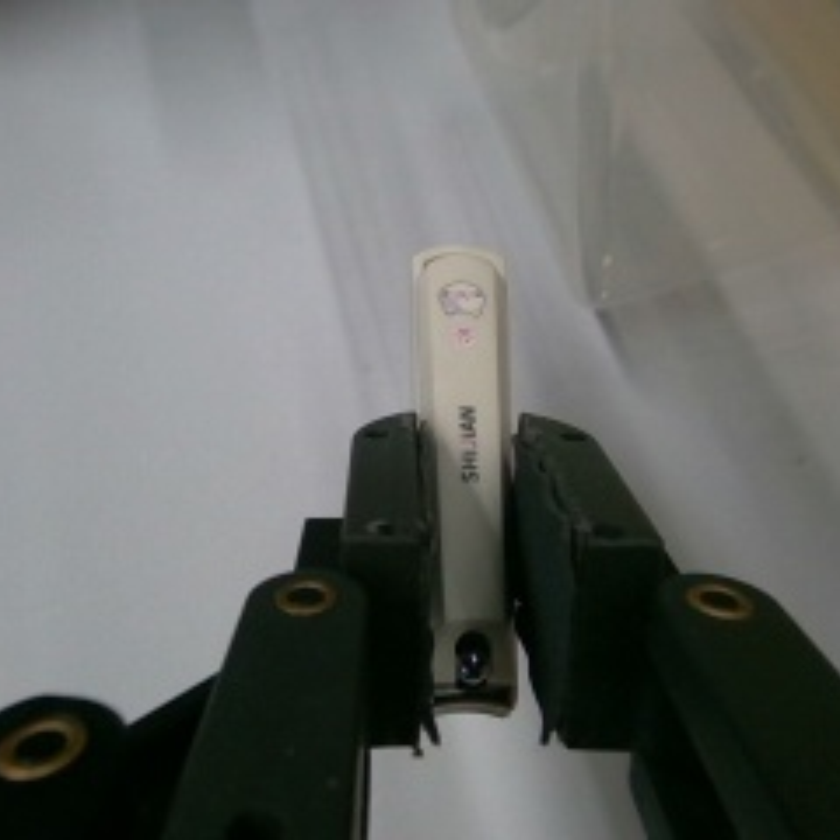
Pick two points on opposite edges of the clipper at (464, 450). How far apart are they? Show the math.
Physical size ≈ 5.6 cm
Edges: (458, 249), (472, 707)
Size in the image = √((472 − 458)² + (707 − 249)²) = 458 px
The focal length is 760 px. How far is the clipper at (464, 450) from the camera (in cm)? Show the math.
Depth = focal length × physical size ÷ size in the image = 760 × 5.6 ÷ 458 = 9.3 cm
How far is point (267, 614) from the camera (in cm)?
6.3
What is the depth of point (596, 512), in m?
0.073
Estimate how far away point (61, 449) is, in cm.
20.5
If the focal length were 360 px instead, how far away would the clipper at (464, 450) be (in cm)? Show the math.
Depth = focal length × physical size ÷ size in the image = 360 × 5.6 ÷ 458 = 4.4 cm
